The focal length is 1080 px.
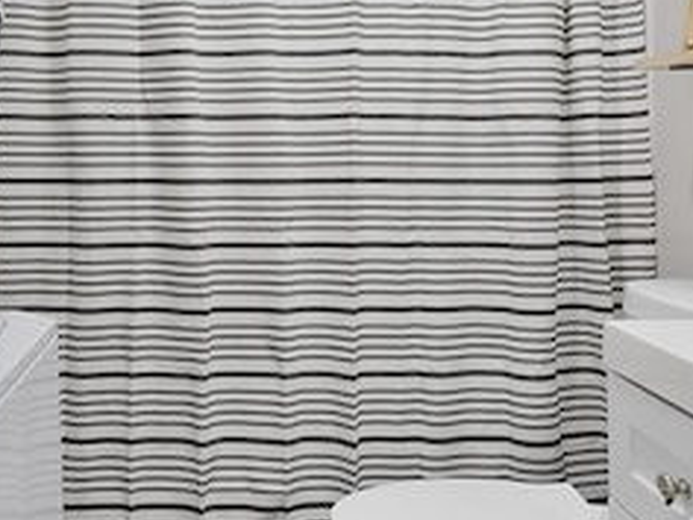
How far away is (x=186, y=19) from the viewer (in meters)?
2.29

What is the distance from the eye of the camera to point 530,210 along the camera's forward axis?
244 cm

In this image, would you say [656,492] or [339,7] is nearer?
[656,492]

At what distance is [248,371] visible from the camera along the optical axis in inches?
95.3

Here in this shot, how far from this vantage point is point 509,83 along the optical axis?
2413mm

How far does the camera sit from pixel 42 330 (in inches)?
66.5

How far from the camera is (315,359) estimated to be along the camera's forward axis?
8.00 ft

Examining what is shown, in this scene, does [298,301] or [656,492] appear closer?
[656,492]

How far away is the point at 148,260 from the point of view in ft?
7.71

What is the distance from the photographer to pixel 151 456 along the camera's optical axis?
2407 millimetres

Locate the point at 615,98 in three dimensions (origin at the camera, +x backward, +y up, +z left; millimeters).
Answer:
(-2491, 372, -607)

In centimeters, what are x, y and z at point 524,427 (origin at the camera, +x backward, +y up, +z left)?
(-251, -37, -39)

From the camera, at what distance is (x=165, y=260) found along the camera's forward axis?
236 cm

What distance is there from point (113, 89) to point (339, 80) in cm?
50

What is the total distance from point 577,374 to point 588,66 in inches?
27.6

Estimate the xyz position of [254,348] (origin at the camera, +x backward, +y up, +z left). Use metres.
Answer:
(-2.42, -0.19, 0.21)

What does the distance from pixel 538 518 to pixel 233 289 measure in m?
0.80

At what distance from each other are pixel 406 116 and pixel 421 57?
0.13m

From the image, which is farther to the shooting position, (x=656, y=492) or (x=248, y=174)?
(x=248, y=174)

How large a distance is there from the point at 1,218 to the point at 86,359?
361mm

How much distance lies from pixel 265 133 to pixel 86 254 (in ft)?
1.55
